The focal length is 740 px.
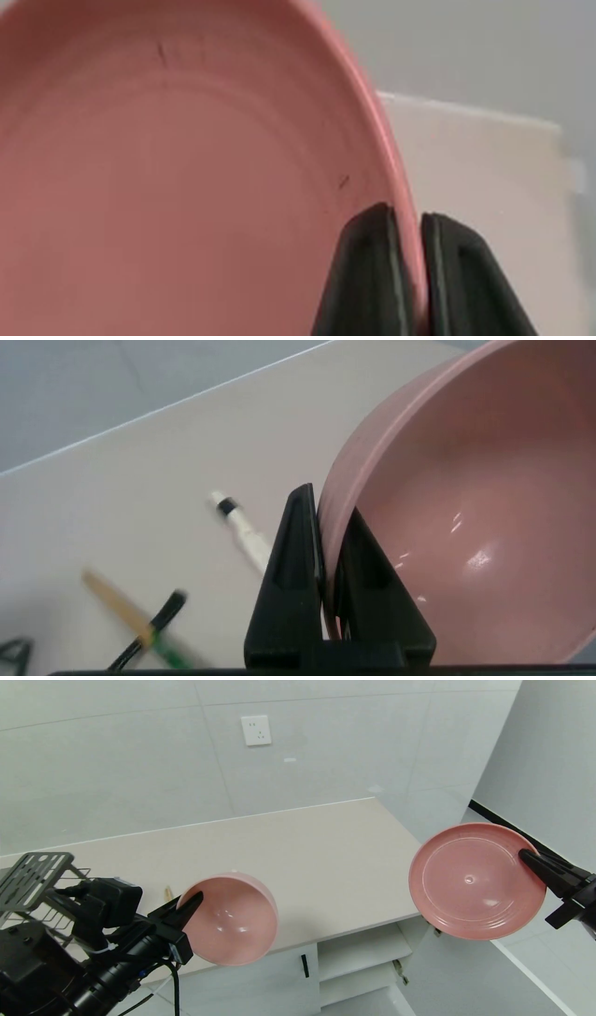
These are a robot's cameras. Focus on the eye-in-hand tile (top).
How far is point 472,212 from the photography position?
0.595 m

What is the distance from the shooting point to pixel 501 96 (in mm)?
754

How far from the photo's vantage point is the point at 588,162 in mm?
766

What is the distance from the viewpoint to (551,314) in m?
0.496
